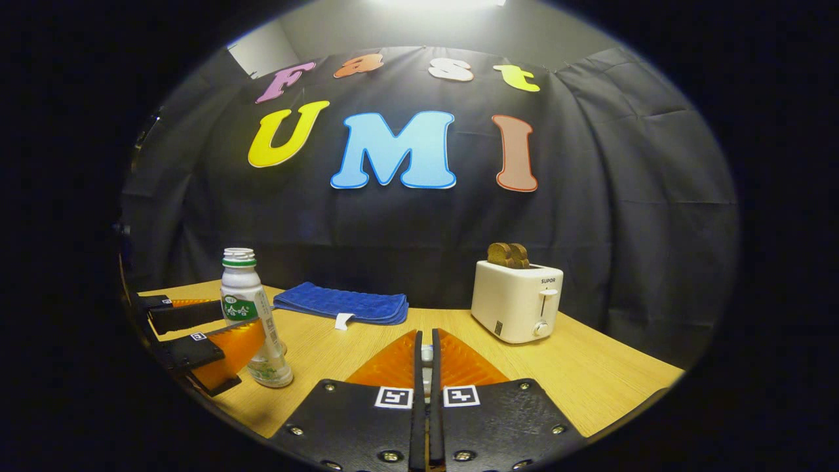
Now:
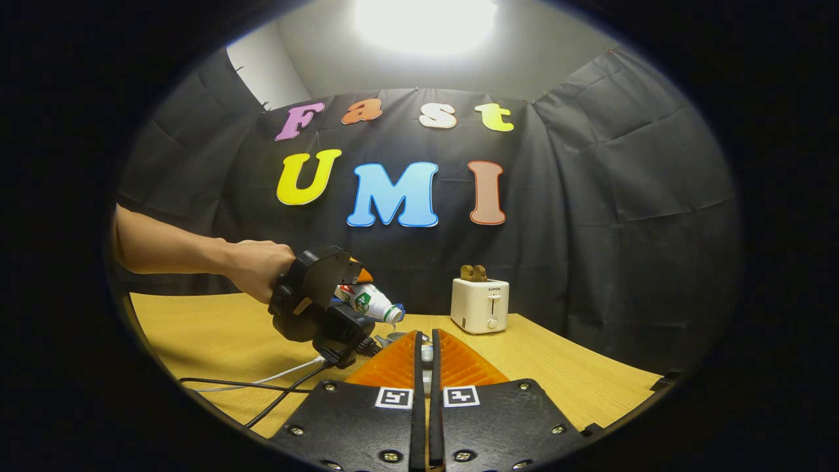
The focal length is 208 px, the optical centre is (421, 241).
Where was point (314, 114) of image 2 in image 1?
[303, 73]
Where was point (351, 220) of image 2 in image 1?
[336, 181]
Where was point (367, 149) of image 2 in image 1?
[362, 100]
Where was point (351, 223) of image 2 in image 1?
[336, 184]
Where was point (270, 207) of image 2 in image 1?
[240, 174]
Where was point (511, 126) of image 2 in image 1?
[537, 87]
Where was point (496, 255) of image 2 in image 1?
[526, 231]
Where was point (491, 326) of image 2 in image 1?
[538, 333]
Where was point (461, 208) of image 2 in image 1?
[484, 168]
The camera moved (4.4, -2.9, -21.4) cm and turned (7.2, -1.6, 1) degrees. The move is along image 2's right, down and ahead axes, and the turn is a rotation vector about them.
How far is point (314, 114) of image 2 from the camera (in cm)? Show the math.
Same point in image 1: (303, 73)
Lens distortion: too large to triangulate
Depth by eye ≈ 94.3 cm
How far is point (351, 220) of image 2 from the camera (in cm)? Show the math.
Same point in image 1: (336, 181)
Lens distortion: too large to triangulate
Depth by eye ≈ 79.5 cm
